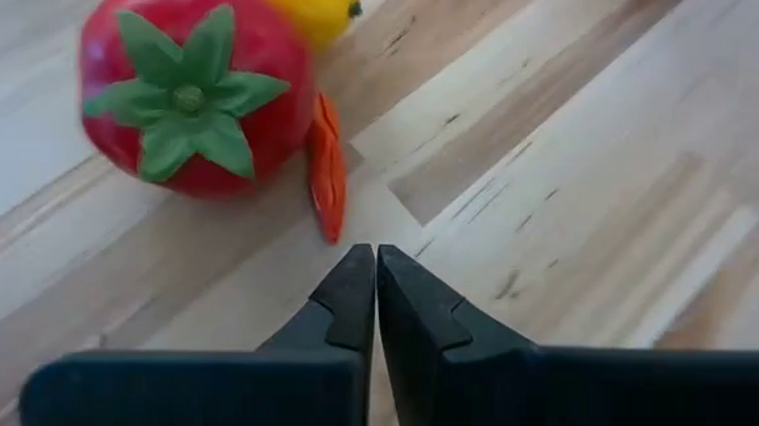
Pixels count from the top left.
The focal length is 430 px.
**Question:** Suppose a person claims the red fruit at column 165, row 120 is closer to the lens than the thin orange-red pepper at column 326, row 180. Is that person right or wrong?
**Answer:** Right.

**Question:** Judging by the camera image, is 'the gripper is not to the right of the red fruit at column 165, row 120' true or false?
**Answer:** False.

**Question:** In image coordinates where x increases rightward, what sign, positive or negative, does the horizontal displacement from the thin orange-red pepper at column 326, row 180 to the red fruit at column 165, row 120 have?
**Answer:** Negative.

